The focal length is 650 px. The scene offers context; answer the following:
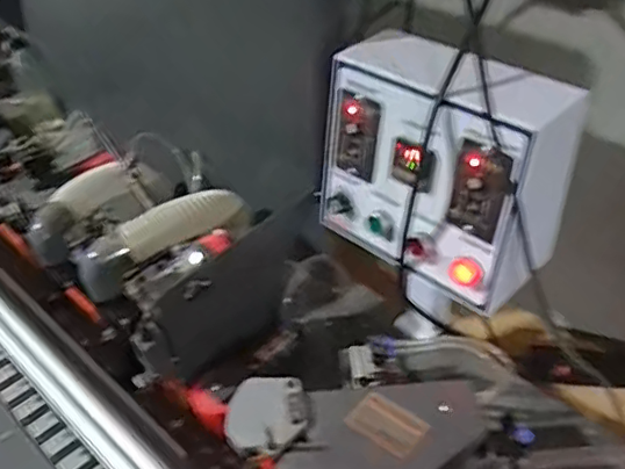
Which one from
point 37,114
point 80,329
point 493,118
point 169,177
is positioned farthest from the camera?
point 37,114

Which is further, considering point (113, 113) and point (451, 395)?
point (113, 113)

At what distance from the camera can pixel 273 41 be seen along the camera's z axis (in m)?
1.287

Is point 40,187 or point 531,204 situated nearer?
point 531,204

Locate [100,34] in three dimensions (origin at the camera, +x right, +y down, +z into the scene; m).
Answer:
(-0.392, -0.371, 1.200)

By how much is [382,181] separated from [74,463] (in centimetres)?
48.9

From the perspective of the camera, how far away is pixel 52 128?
123.2cm

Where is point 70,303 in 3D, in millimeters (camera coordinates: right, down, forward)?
(-339, 97, 908)

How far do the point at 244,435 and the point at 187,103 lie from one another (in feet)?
2.549

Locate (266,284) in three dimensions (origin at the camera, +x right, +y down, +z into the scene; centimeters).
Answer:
(-6.4, 7.0, 89.7)

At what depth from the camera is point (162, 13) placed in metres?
1.125

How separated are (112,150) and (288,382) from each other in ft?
2.284

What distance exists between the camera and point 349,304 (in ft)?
3.037

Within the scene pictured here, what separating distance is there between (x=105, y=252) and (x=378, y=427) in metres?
0.400

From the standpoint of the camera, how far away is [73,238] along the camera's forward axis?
103.1 cm

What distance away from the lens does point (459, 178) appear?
2.095 ft

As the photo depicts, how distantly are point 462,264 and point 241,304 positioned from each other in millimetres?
344

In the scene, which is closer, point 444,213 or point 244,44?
point 444,213

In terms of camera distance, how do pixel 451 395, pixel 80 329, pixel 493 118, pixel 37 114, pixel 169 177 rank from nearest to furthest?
pixel 493 118, pixel 451 395, pixel 80 329, pixel 169 177, pixel 37 114

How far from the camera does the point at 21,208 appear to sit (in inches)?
40.18

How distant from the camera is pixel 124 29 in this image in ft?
3.992

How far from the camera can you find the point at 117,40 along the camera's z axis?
3.972 feet

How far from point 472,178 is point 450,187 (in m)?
0.041
